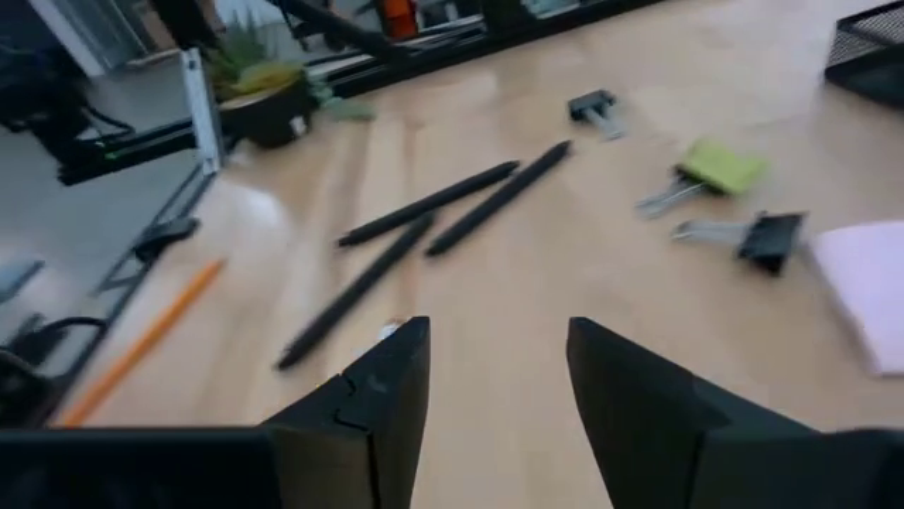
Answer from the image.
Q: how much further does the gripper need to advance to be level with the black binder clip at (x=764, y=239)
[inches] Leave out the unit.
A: 4.2
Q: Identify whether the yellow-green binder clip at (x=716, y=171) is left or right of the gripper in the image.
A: right
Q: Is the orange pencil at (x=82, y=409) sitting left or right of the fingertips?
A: left
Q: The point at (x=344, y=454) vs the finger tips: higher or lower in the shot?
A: lower
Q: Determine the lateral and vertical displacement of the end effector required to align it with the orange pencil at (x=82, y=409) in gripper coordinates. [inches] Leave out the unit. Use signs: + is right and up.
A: [-9.2, -4.9]
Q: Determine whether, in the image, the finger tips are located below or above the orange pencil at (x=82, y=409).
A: above
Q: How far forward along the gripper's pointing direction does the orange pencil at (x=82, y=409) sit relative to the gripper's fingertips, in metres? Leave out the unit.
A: 0.125
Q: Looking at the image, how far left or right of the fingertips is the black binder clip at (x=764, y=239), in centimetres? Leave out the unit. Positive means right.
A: +13.5
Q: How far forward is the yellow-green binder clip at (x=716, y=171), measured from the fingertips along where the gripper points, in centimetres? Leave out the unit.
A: 15.8
